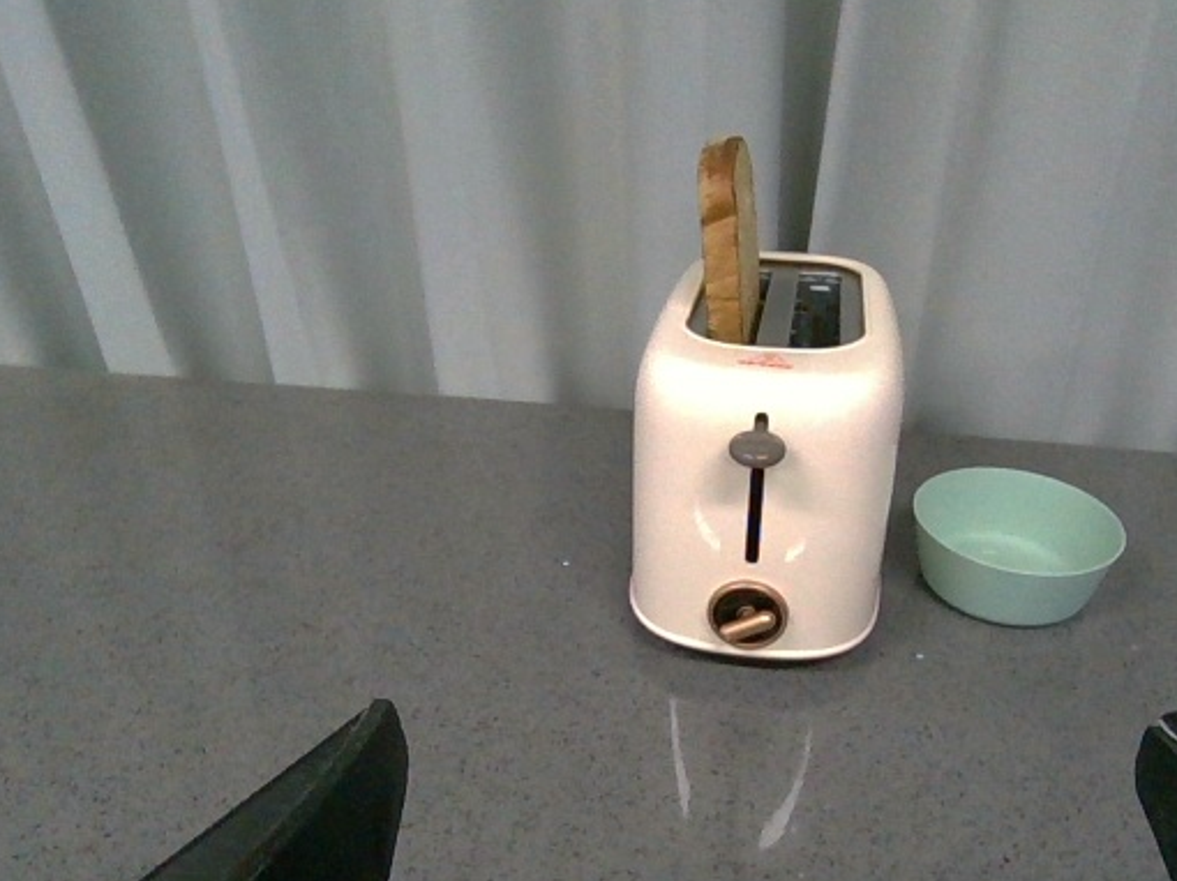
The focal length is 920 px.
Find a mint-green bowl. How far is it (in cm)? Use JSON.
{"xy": [1018, 545], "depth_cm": 58.7}
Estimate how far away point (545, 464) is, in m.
0.69
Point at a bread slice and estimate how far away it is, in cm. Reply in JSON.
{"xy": [725, 176], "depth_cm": 44.1}
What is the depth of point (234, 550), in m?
0.58
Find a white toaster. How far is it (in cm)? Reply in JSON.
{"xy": [767, 439], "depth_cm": 38.9}
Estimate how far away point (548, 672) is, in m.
0.48
